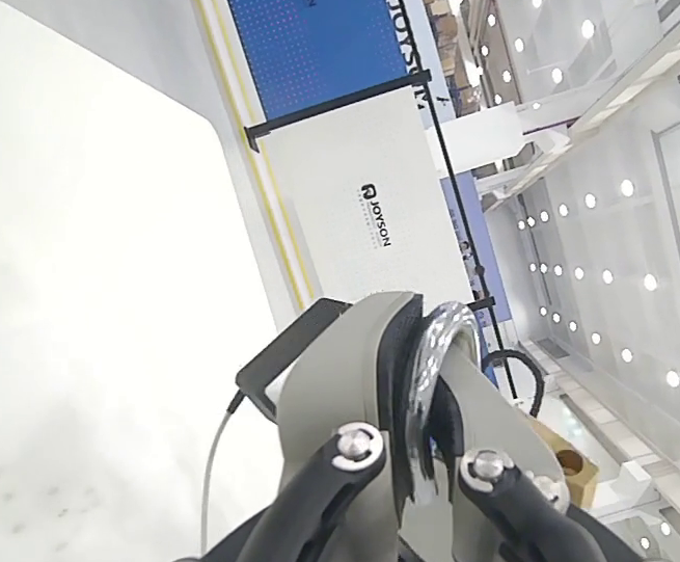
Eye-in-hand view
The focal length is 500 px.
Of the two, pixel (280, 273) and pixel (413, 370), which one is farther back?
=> pixel (280, 273)
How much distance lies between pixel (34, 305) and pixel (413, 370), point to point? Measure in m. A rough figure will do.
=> 0.3 m
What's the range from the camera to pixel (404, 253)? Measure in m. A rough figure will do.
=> 3.2 m
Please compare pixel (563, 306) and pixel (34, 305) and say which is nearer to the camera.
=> pixel (34, 305)
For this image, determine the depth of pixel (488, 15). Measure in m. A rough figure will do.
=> 6.5 m
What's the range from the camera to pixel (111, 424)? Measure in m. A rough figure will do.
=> 0.4 m
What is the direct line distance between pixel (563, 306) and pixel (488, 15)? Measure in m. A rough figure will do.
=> 4.0 m
